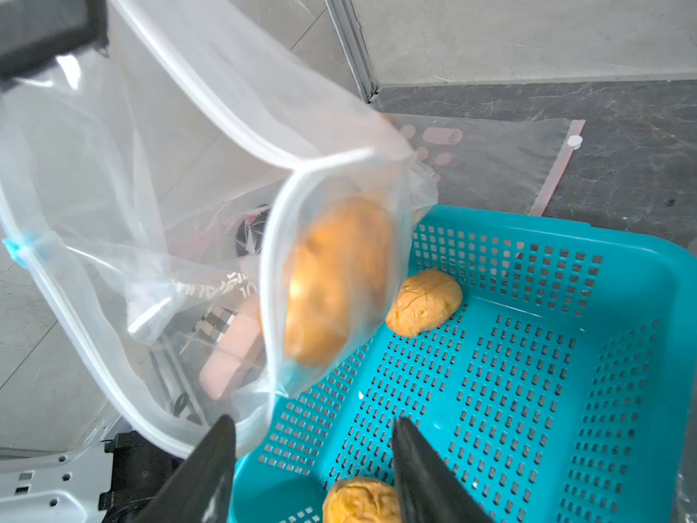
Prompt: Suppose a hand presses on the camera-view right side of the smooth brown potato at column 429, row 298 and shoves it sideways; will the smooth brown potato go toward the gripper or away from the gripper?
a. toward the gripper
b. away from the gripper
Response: a

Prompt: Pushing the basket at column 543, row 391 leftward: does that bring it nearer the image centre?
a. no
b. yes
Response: b

